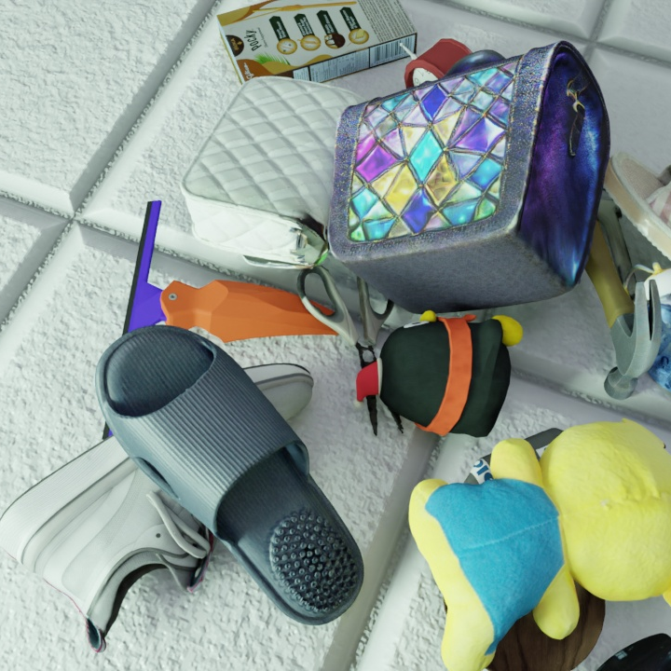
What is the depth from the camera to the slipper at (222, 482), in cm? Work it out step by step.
Edges: (114, 341), (360, 587)
Physical span parallel to the image plane ~ 24.4 cm
Span in pixels = sqrt((360 - 114)**2 + (587 - 341)**2) = 348 px
Focal length ~ 860 px
Distance = focal length * physical span / span in pixels = 860 * 24.4 / 348 = 60.3 cm
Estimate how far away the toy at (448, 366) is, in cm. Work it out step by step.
Edges: (357, 374), (510, 374)
Physical span parallel to the image plane ~ 12.4 cm
Span in pixels = 510 - 357 = 153 px
Distance = focal length * physical span / span in pixels = 860 * 12.4 / 153 = 69.7 cm
